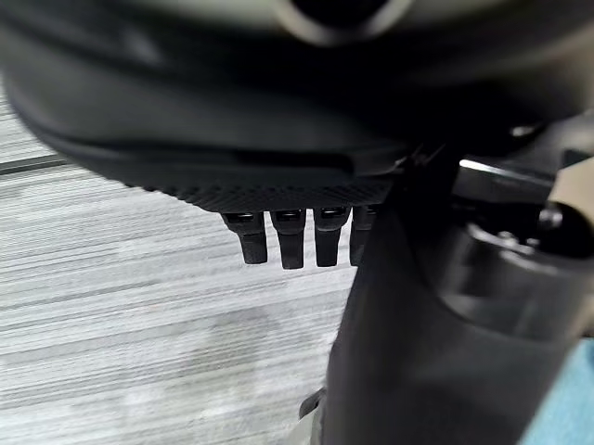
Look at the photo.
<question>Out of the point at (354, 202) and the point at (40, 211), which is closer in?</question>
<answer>The point at (354, 202)</answer>
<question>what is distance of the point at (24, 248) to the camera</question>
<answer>67.0 centimetres</answer>
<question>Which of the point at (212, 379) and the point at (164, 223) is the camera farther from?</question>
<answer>The point at (164, 223)</answer>
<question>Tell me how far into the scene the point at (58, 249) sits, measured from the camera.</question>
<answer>67.1 centimetres</answer>
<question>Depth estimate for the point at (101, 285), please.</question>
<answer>64.4 centimetres</answer>
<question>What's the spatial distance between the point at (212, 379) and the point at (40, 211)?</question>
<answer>59.4 centimetres</answer>
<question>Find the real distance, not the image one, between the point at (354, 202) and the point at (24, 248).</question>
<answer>90.9 centimetres</answer>
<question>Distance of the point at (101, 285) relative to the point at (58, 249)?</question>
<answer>15.1 centimetres</answer>
